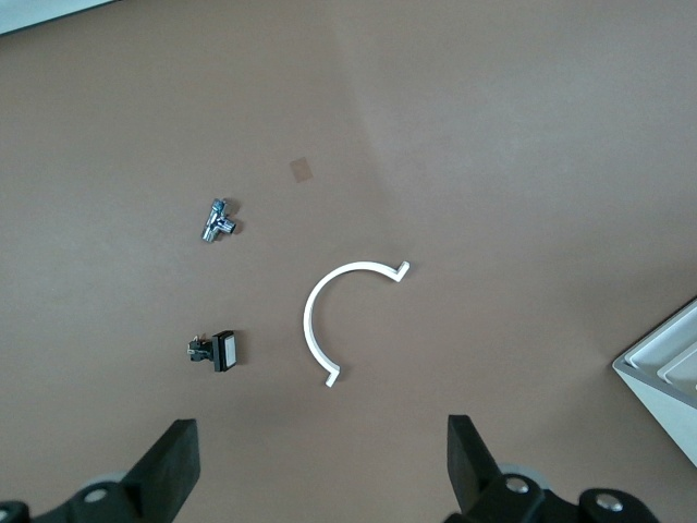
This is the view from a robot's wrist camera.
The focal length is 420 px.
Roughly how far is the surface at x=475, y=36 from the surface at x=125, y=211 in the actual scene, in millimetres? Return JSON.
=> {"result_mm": 527}
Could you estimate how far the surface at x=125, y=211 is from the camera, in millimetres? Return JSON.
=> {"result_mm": 581}
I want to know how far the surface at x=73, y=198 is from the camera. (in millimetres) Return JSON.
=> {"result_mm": 582}
